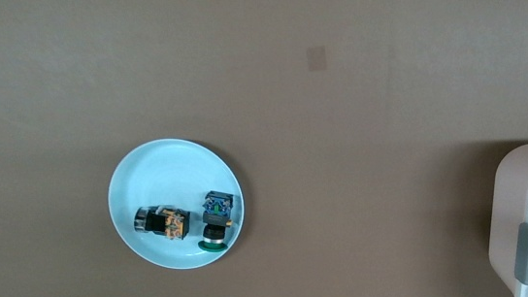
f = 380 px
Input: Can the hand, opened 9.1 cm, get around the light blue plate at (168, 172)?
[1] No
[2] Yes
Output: 1
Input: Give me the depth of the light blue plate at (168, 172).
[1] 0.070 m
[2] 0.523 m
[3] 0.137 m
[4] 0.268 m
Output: 2
